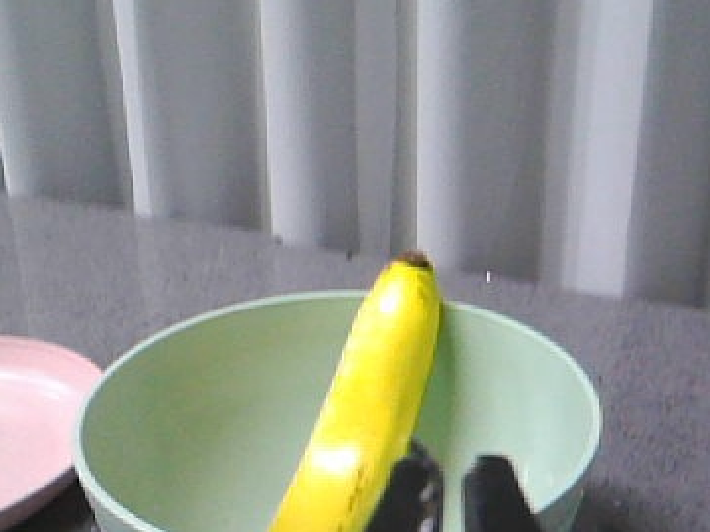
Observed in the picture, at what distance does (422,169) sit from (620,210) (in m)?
0.154

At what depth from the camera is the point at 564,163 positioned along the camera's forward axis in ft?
2.306

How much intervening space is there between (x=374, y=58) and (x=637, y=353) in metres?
0.303

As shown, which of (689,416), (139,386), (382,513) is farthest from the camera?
(689,416)

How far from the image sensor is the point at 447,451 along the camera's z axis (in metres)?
0.451

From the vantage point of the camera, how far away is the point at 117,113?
89.8 centimetres

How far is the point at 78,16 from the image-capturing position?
87.2cm

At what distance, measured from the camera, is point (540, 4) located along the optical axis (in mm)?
673

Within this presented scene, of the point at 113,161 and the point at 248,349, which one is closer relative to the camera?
the point at 248,349

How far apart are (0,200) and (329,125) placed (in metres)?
0.346

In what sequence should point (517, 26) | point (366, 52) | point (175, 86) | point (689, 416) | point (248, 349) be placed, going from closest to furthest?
point (248, 349) < point (689, 416) < point (517, 26) < point (366, 52) < point (175, 86)

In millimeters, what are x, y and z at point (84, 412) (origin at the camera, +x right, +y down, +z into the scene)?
(-99, 54, 370)

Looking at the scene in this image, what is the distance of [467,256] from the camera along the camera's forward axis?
752mm

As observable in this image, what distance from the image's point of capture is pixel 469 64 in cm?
69.1

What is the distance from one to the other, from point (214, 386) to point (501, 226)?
35.6 centimetres

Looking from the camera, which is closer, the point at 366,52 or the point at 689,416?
the point at 689,416

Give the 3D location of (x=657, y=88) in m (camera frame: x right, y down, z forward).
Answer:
(0.202, -0.119, 0.632)

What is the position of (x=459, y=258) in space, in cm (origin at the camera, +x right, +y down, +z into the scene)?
(8.2, -0.6, 75.3)

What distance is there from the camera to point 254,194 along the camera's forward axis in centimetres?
86.1

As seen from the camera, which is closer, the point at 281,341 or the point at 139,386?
the point at 139,386

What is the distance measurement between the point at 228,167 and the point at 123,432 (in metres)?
0.488

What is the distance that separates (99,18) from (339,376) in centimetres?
55.6

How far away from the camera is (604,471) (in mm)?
491
